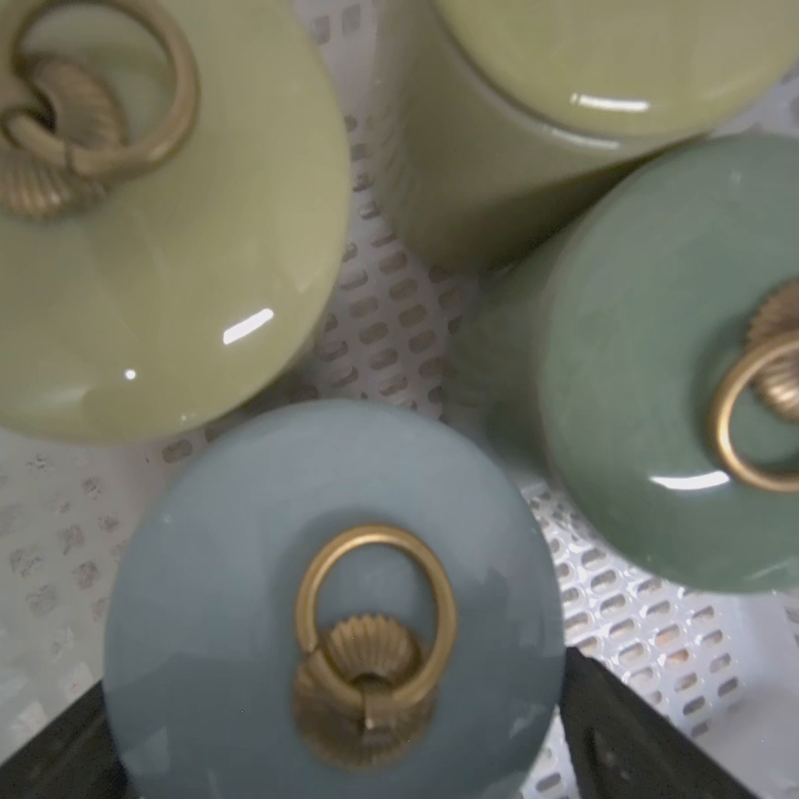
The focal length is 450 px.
[request] Which sideways move, left or right, lines the gripper up with the green canister at (709, 359)?
[reply] Right.
[request] Horizontal direction for moving the green canister at (709, 359) to the grey-blue tea canister at (336, 650)? (left/right)
[reply] Left.
[request] Which vertical image direction gets the gripper out of the way of the green canister at (709, 359)?
[reply] Down.
[request] is the green canister at (709, 359) down or up from the grey-blue tea canister at (336, 650) in the frame
[reply] Up.
